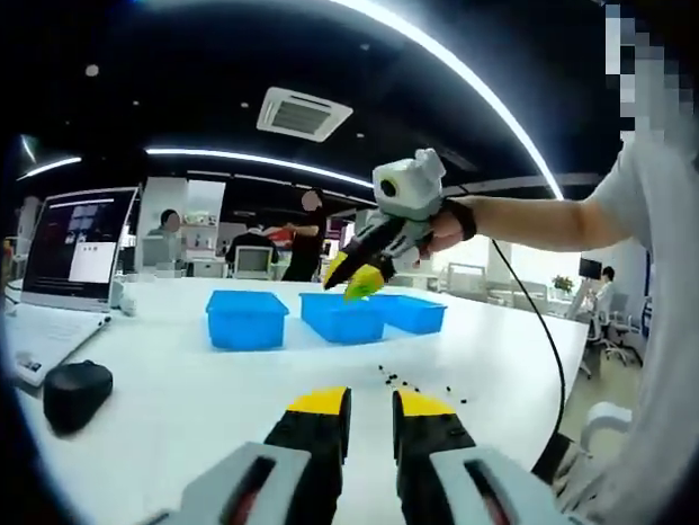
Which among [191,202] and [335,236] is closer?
[191,202]

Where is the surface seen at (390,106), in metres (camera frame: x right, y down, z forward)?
(0.414, -1.746, 2.201)

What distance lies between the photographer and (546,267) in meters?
3.277

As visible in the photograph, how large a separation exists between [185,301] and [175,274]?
2.035 m

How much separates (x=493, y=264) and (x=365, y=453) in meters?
5.002

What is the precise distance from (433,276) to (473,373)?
177.44 inches

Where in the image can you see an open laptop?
(66, 255)

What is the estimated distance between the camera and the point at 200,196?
3.402 m

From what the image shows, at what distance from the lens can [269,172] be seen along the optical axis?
4.446 meters

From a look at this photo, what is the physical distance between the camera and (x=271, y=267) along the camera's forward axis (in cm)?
278.1

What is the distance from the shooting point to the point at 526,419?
0.461 ft

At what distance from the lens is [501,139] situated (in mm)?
2286

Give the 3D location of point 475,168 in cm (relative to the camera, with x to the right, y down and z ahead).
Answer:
(200.1, -157.0, 324.7)

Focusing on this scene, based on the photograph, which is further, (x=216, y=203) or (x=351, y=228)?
(x=351, y=228)

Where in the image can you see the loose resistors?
(417, 389)

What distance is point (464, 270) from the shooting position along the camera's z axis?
7.609ft

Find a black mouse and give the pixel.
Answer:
[75,393]

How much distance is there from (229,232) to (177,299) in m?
4.831

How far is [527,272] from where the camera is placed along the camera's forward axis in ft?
11.841

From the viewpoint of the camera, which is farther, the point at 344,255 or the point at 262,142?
the point at 262,142
